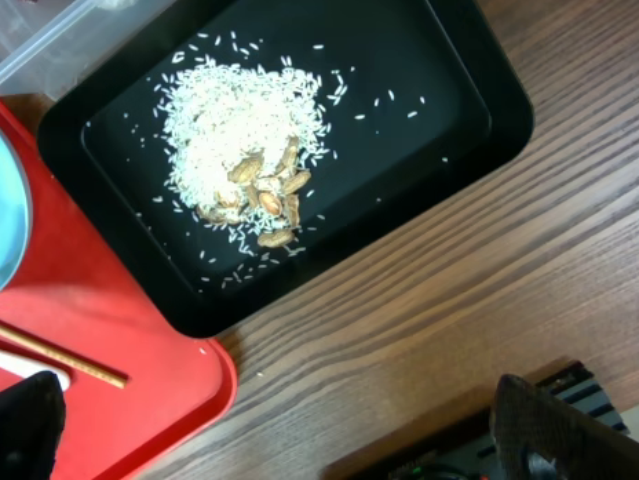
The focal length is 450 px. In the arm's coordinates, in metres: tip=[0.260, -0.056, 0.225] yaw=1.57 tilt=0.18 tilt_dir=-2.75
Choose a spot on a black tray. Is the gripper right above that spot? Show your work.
Black tray: at (405, 31)
Where the gripper would land: (301, 194)
Error right in the picture ≈ 0.065 m
Error up in the picture ≈ 0.107 m
Picture right, in the arm's axes = (cos(yaw), sin(yaw)) = (cos(1.57), sin(1.57)) = (0.001, 1.000)
Picture up, in the arm's axes = (-sin(yaw), cos(yaw)) = (-1.000, 0.001)
Move = error right * picture right + error up * picture up = 0.065 * (0.001, 1.000) + 0.107 * (-1.000, 0.001) = (-0.107, 0.065) m
New position = tip + move = (0.260, -0.056) + (-0.107, 0.065) = (0.153, 0.009) m
Distance to move = sqrt((-0.107)^2 + 0.065^2) = 0.125 m
Lined up (within 0.02 m)? 0.125 >= 0.02, so no
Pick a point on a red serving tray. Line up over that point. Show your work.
Red serving tray: at (75, 300)
Where the gripper would land: (301, 194)
Error right in the picture ≈ -0.183 m
Error up in the picture ≈ -0.091 m
Picture right, in the arm's axes = (cos(yaw), sin(yaw)) = (cos(1.57), sin(1.57)) = (0.001, 1.000)
Picture up, in the arm's axes = (-sin(yaw), cos(yaw)) = (-1.000, 0.001)
Move = error right * picture right + error up * picture up = -0.183 * (0.001, 1.000) + (-0.091) * (-1.000, 0.001) = (0.091, -0.183) m
New position = tip + move = (0.260, -0.056) + (0.091, -0.183) = (0.351, -0.239) m
Distance to move = sqrt(0.091^2 + (-0.183)^2) = 0.204 m
Lined up before moving (within 0.02 m)? 0.204 >= 0.02, so no
